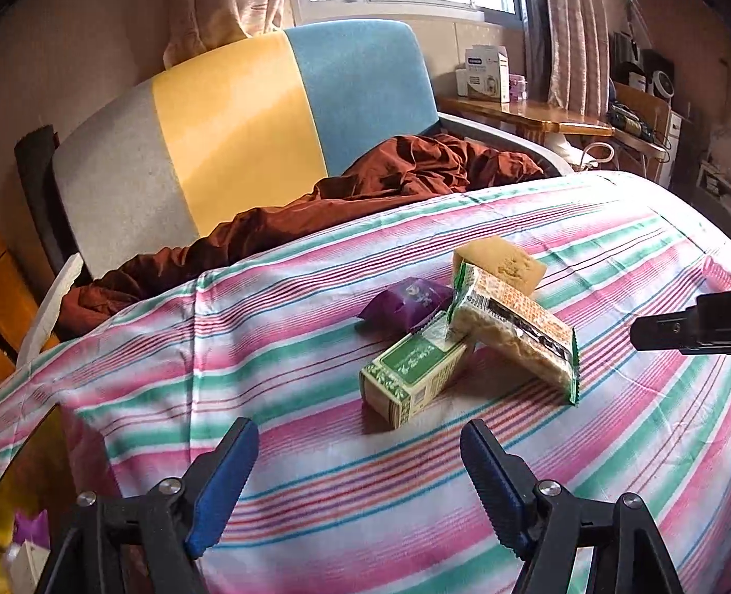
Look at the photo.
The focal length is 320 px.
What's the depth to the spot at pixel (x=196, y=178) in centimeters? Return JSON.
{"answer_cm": 68.4}

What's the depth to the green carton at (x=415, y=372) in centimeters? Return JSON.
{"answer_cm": 16.5}

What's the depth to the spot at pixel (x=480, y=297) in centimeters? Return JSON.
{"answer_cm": 18.0}

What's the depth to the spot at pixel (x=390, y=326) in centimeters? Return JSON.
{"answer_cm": 23.1}

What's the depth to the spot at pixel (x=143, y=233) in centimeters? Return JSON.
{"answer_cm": 68.8}

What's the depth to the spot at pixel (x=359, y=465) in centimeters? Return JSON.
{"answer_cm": 15.7}

